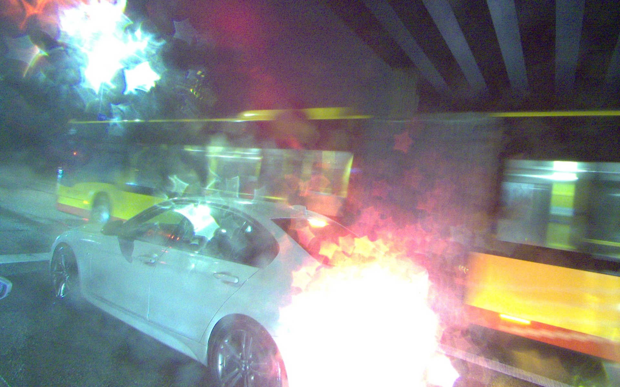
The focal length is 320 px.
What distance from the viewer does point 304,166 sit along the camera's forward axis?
25.9 feet

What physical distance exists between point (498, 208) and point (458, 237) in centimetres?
57

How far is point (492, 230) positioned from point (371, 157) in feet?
5.89

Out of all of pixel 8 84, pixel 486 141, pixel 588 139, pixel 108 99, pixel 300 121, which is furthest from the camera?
pixel 8 84

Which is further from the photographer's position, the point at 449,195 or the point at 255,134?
the point at 255,134

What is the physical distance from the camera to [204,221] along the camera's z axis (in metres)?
2.83

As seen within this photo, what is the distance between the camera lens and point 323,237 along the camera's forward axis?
9.85 ft

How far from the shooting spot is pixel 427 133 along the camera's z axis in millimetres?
4332

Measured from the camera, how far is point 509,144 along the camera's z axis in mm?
3798

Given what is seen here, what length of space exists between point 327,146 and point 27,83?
81.1 metres

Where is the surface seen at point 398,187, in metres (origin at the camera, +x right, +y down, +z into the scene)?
(1.22, -0.20, 4.45)

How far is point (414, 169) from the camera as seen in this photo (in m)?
4.36

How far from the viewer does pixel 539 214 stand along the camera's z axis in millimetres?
3656

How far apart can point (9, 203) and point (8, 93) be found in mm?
58235

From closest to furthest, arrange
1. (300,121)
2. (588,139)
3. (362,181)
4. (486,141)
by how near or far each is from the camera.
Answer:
(588,139) → (486,141) → (362,181) → (300,121)

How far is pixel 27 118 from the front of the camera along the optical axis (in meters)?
54.4

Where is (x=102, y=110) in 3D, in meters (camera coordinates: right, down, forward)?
(-16.07, -6.81, 24.46)

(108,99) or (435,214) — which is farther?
(108,99)

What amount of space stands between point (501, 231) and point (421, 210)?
0.94 m

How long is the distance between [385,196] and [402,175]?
38 cm

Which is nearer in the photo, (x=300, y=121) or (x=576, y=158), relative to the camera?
(x=576, y=158)

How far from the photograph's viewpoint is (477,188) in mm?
3979

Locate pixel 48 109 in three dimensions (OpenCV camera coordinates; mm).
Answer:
(-37509, -12662, 45401)
